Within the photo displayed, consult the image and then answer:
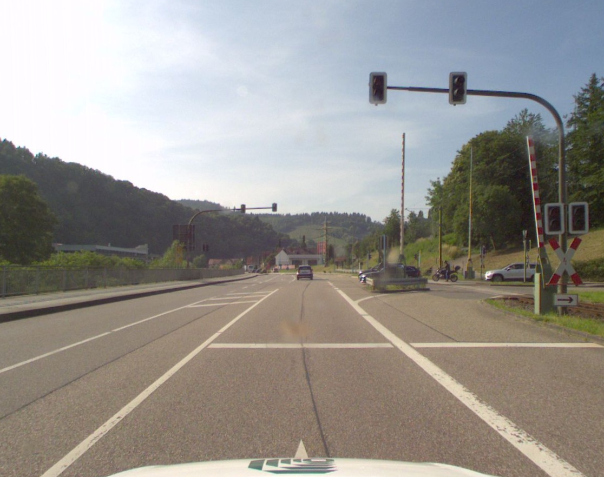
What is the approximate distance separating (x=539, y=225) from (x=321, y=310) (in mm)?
6845

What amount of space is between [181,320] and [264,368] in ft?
23.3

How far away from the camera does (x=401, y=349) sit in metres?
9.03

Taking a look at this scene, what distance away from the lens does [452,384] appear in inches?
253

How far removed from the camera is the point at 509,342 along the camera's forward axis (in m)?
9.87

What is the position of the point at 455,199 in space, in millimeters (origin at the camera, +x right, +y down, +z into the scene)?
(21364, -5310, 74993)

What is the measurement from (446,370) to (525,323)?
6.65 meters

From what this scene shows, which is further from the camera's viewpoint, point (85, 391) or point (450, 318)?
point (450, 318)

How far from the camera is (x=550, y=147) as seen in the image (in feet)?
226

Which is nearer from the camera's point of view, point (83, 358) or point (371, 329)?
point (83, 358)

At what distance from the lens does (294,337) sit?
1060cm

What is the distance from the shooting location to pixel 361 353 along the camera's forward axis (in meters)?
8.70

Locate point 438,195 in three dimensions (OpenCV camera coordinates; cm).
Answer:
(2042, -629, 8032)

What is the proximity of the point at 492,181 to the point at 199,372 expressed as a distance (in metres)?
68.3

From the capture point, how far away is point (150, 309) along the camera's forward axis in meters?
17.7

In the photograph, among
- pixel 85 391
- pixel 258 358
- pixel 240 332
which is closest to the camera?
pixel 85 391

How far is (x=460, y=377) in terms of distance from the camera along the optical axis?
22.2 ft

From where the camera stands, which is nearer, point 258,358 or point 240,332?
point 258,358

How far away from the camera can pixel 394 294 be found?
83.5ft

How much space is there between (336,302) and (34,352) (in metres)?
12.9

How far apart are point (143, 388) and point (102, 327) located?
22.7 ft

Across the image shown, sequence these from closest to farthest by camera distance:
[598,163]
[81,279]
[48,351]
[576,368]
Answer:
1. [576,368]
2. [48,351]
3. [81,279]
4. [598,163]

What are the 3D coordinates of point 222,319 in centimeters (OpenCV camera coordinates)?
(-221, 220, 1410)
